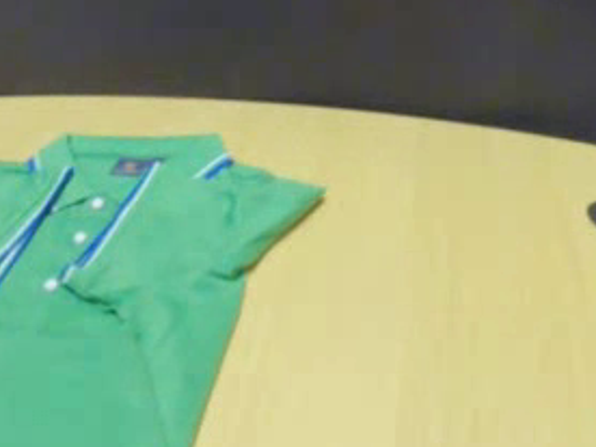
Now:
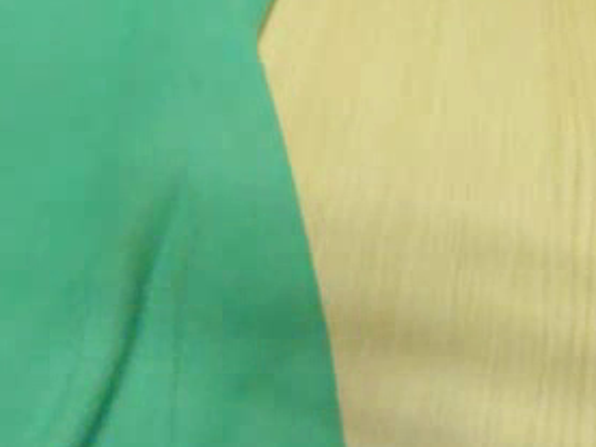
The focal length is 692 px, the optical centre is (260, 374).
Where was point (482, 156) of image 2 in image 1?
out of view
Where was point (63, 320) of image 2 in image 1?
out of view
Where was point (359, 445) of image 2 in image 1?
out of view
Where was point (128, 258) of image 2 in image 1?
out of view
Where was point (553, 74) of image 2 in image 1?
out of view
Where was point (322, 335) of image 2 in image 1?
out of view
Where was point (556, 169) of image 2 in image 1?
out of view
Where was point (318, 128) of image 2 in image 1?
out of view
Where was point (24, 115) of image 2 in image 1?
out of view
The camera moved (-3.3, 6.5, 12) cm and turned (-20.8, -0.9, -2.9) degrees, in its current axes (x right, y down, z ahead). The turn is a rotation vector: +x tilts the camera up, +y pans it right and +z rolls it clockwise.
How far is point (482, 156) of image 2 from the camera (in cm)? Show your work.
Match in image 1: out of view, so can't triangulate
Estimated depth ~ 19.6 cm
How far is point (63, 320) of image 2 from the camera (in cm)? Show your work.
Match in image 1: out of view, so can't triangulate
Estimated depth ~ 17.2 cm
